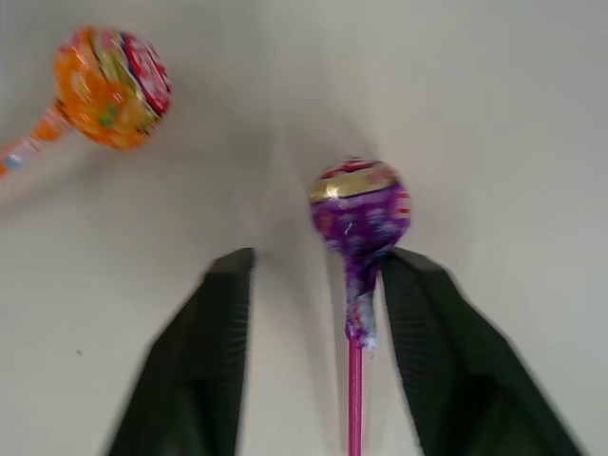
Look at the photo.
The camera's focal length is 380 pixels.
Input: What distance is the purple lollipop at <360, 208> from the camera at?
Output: 8.6 cm
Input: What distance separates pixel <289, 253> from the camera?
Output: 10.7 cm
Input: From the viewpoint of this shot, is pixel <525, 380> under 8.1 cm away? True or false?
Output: True
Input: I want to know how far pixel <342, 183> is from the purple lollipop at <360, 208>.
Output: 0.7 cm
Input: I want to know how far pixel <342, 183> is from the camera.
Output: 8.8 cm
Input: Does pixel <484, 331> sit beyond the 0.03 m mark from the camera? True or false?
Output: True
